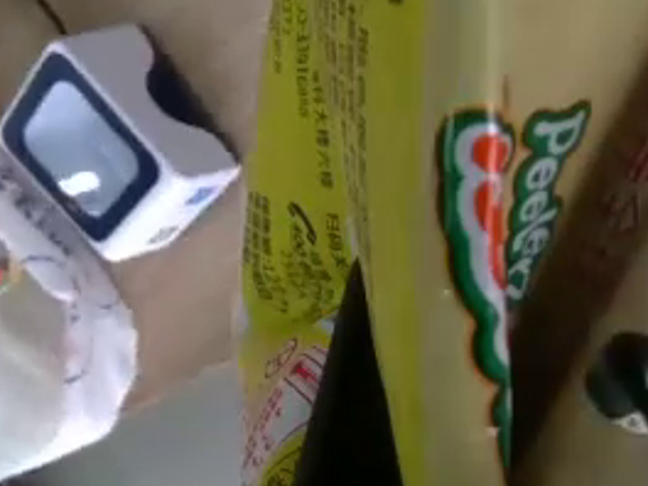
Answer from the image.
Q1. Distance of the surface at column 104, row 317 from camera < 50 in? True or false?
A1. True

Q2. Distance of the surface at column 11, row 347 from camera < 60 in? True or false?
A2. True

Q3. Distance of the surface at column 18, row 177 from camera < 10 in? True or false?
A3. False

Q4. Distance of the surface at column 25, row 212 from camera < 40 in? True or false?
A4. True

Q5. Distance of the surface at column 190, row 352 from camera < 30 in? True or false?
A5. True

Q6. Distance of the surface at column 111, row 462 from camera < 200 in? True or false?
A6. True

